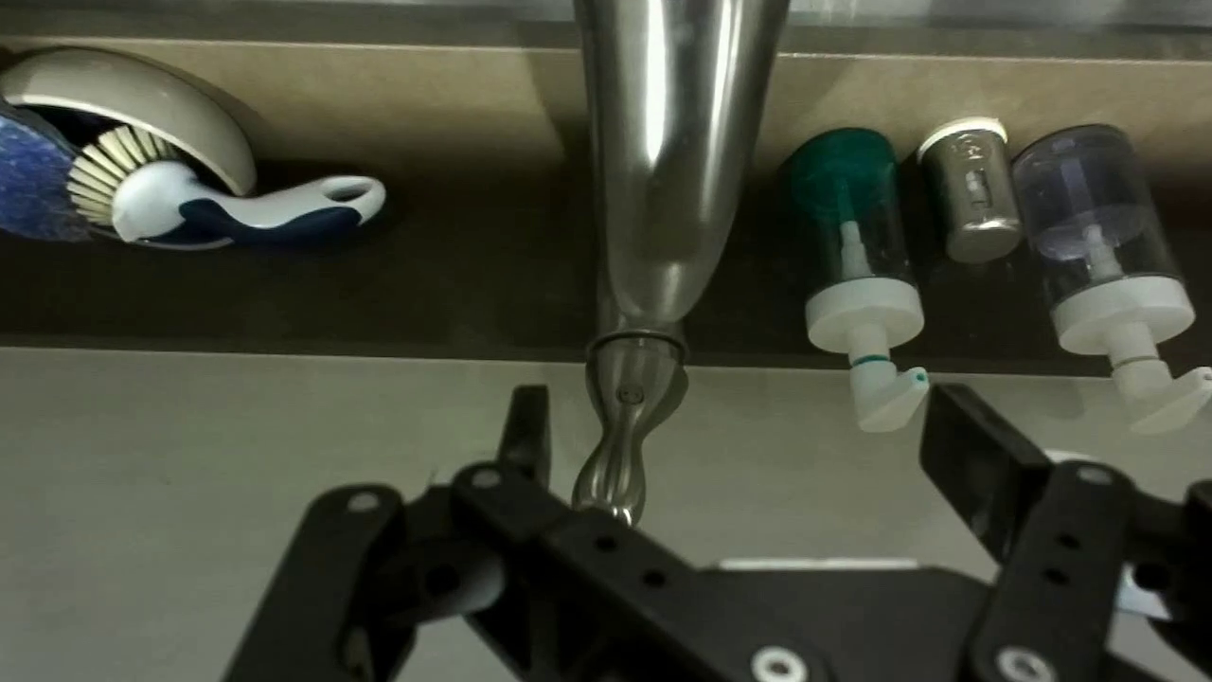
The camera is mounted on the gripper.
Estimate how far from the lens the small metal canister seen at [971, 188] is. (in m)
0.369

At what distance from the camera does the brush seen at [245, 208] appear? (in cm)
39.0

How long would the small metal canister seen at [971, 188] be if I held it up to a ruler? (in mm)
79

